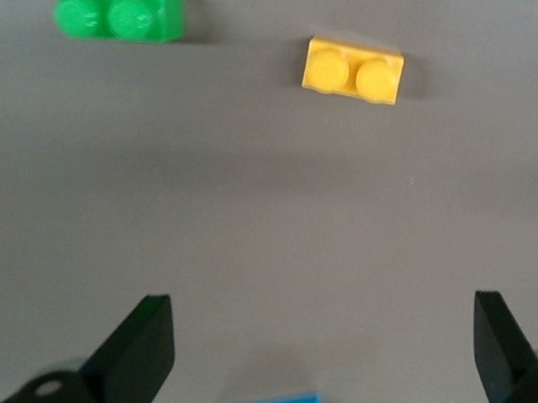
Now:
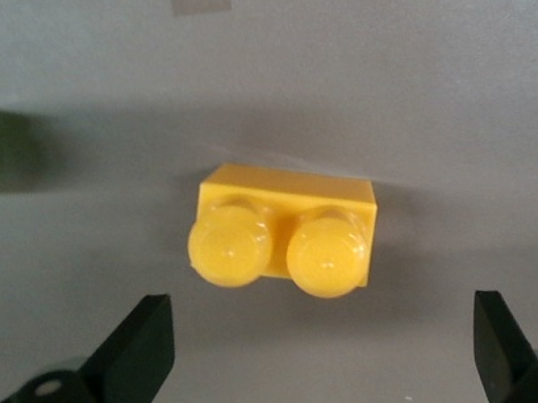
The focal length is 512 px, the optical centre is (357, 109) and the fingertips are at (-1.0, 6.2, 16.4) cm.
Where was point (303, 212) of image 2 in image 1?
[364, 59]
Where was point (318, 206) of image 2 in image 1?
[372, 57]
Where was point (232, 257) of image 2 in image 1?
[328, 76]
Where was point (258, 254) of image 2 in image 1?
[341, 77]
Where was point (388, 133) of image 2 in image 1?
[412, 24]
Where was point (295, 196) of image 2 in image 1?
[360, 51]
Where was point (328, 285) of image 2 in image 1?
[376, 95]
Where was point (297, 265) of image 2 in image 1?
[361, 84]
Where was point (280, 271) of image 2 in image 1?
[352, 88]
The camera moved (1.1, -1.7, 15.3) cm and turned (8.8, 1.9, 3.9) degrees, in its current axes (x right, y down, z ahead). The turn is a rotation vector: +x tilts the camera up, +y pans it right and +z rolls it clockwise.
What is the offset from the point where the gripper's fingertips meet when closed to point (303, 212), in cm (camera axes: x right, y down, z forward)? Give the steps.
Match in image 1: (364, 59)
Lens distortion: small
With the camera's turn undone = (364, 59) rotated by (-8.8, -1.9, -3.9) degrees = (346, 138)
Shift in y = 138 - 212 = -74 px
Pixels from centre = 138 - 109 = 29 px
Depth = (focal length * move down - pixels from centre * move ahead) / shift = (512 * (-1.7) - 29 * 15.3) / (-74) = (-870.4 - 443.7) / (-74) = -1314.1 / (-74) = 17.8 cm
Right of the camera = (x - centre x) * depth / focal length = (303 - 357) * 17.8 / 512 = -1.9 cm
Down from the camera = (y - centre y) * depth / focal length = (212 - 109) * 17.8 / 512 = 3.6 cm
From the fingertips = (right, down, depth) - fingertips = (-1.9, 3.6, 17.8) - (-1.0, 6.2, 16.4) = (-0.9, -2.6, 1.4) cm
Would the fingertips close on that exact spot? no
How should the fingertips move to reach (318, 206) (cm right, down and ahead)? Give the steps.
Match in image 1: (372, 57)
Lens distortion: small
With the camera's turn undone = (372, 57) rotated by (-8.8, -1.9, -3.9) degrees = (354, 135)
Shift in y = 135 - 206 = -71 px
Pixels from centre = 135 - 109 = 26 px
Depth = (focal length * move down - pixels from centre * move ahead) / shift = (512 * (-1.7) - 26 * 15.3) / (-71) = (-870.4 - 397.8) / (-71) = -1268.2 / (-71) = 17.9 cm
Right of the camera = (x - centre x) * depth / focal length = (318 - 357) * 17.9 / 512 = -1.4 cm
Down from the camera = (y - centre y) * depth / focal length = (206 - 109) * 17.9 / 512 = 3.4 cm
From the fingertips = (right, down, depth) - fingertips = (-1.4, 3.4, 17.9) - (-1.0, 6.2, 16.4) = (-0.4, -2.8, 1.5) cm
Would the fingertips close on that exact spot? no
